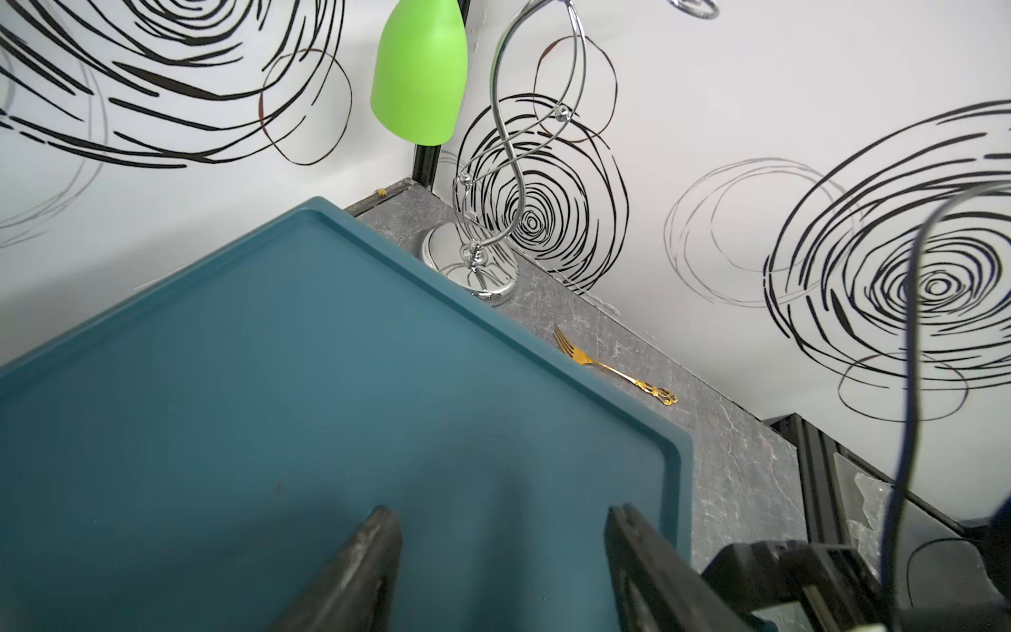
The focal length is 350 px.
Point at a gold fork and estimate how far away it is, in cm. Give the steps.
Pixel: (668, 398)
Edge pixels: (554, 337), (671, 404)
Size in pixels = sqrt((671 - 554)^2 + (404 - 337)^2) = 135 px
Real size: about 18.5 cm
Distance = focal length * real size / size in pixels = 350 * 18.5 / 135 = 48.0 cm
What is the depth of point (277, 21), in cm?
33.3
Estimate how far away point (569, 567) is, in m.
0.114
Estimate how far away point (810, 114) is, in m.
0.382
